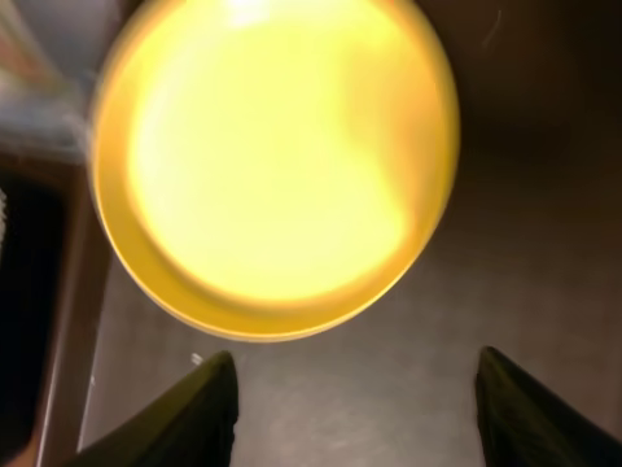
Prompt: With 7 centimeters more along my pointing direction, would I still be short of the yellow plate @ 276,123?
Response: yes

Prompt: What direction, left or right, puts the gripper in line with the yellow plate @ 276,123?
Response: left

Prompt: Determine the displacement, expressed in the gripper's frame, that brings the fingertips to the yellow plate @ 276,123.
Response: left by 3.9 centimeters / up by 3.1 centimeters / forward by 15.3 centimeters

